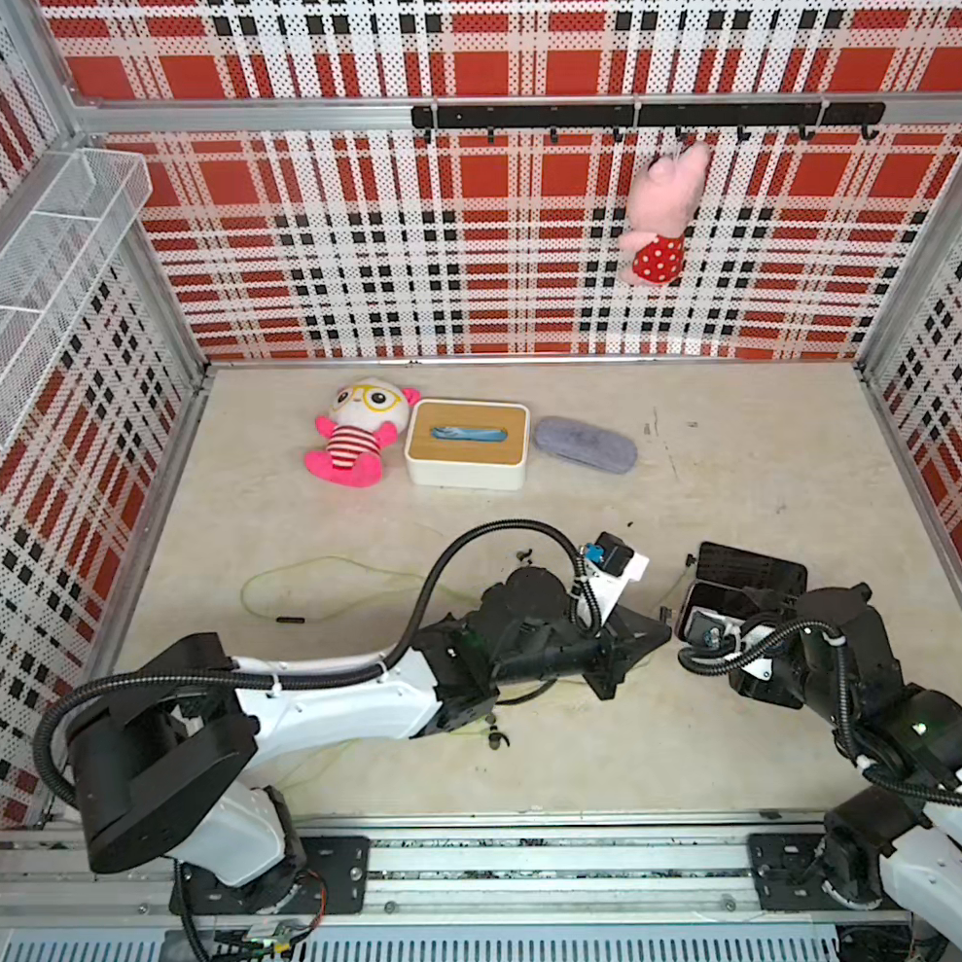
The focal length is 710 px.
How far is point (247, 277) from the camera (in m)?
1.138
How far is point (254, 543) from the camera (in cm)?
103.1
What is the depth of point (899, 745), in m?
0.550
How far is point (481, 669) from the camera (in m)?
0.632
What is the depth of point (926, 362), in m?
1.116
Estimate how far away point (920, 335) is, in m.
1.144
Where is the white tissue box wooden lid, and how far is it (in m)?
(470, 434), 1.100 m
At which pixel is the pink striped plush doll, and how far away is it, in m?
(366, 418), 1.075 m
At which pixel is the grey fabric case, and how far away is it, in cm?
(574, 443), 108.3 cm
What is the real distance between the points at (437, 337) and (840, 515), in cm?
71.4
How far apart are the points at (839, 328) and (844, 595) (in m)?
0.728
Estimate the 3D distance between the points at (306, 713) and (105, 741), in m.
0.126
